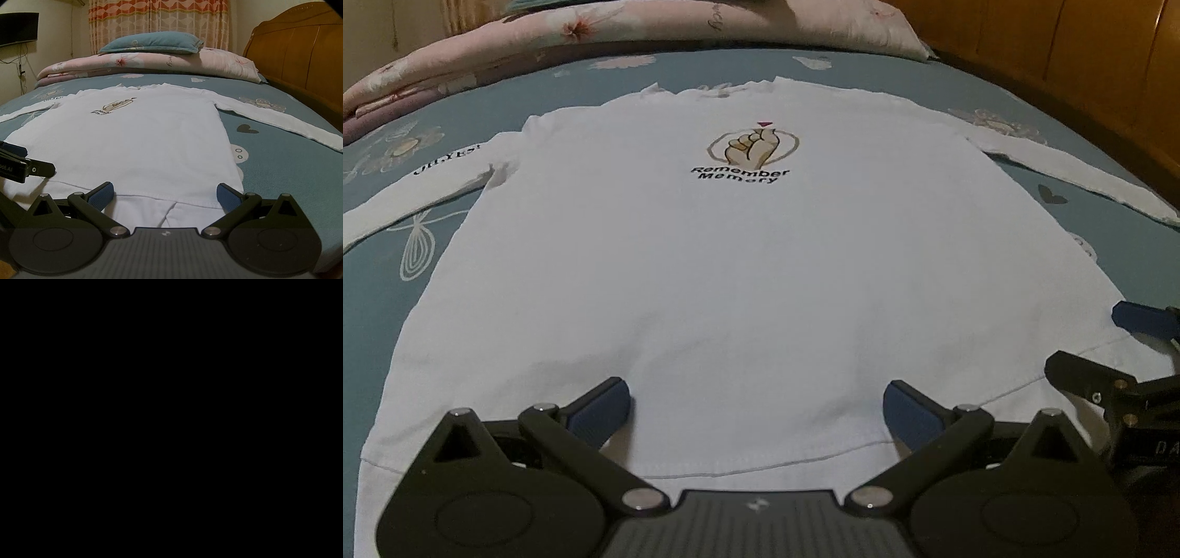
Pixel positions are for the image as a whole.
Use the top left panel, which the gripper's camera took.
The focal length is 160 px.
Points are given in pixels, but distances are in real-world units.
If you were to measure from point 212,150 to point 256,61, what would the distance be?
4.377 feet

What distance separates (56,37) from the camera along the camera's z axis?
158.5 centimetres

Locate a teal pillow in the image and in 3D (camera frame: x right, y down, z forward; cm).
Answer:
(150,43), at (-10.5, -67.1, 86.4)

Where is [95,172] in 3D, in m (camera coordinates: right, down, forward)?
(-0.081, 0.028, 0.169)

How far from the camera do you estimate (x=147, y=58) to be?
0.884 m

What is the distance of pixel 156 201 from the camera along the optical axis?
0.139 m

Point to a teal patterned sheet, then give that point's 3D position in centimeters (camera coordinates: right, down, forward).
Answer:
[285, 172], at (15.4, 3.1, 16.3)

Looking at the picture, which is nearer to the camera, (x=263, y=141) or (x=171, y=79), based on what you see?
(x=263, y=141)

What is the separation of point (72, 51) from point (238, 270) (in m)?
3.125

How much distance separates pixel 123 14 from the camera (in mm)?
1863

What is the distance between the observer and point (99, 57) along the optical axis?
0.947 m

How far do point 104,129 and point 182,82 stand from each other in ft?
1.587

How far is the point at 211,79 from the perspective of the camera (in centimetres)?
75.7

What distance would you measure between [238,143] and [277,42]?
1.087m

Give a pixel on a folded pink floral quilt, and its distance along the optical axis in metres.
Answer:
(150,62), 0.890 metres

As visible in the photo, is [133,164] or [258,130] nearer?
[133,164]

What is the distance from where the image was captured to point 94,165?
0.179 meters

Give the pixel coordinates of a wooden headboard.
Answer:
[300,53]

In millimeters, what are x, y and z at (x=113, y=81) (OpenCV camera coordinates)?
(-266, -331, 716)

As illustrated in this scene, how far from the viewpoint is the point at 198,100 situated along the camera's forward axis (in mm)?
357

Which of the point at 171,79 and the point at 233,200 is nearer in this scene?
the point at 233,200
